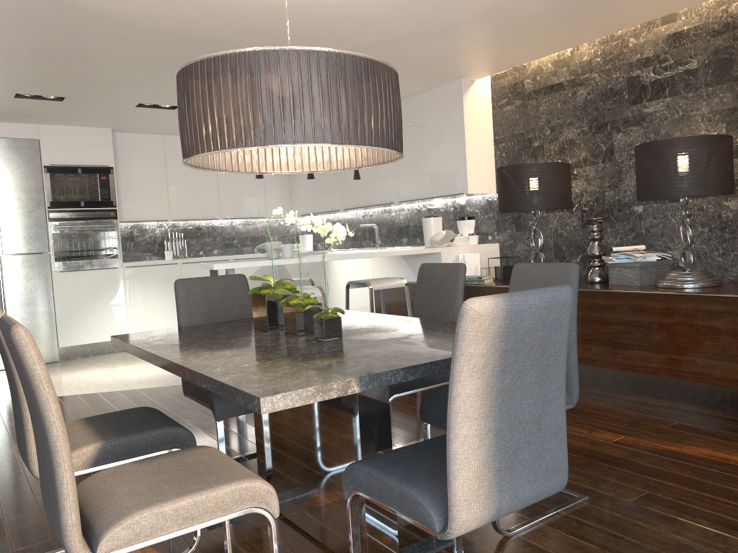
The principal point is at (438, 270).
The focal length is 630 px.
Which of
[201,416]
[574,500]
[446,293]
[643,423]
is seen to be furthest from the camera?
[201,416]

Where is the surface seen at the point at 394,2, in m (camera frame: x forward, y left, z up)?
(3.76, 0.26, 1.59)

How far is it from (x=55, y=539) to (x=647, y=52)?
4.54m

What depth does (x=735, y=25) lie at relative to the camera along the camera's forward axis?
13.5ft

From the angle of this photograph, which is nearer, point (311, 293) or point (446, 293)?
point (311, 293)

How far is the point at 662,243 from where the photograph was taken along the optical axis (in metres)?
4.64

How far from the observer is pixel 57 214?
6710mm

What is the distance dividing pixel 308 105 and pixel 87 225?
19.4ft

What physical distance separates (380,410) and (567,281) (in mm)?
955

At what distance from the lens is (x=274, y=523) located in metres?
1.73

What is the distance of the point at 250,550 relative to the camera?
2.31 meters

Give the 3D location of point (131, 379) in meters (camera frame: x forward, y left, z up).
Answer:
(5.58, 2.70, -0.96)

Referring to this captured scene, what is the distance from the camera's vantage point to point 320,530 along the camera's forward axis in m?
2.30

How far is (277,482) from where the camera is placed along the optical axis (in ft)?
8.47

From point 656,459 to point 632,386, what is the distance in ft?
3.98

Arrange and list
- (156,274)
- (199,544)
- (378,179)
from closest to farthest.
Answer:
(199,544) < (378,179) < (156,274)

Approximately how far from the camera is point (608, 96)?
16.1ft

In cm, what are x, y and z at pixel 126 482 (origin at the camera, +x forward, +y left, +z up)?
(172, 85, -57)

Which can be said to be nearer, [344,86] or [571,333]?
[344,86]

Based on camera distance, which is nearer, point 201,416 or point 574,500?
point 574,500

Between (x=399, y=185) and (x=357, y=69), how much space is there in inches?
177

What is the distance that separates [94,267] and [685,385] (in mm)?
6133

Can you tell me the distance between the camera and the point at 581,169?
16.9 ft
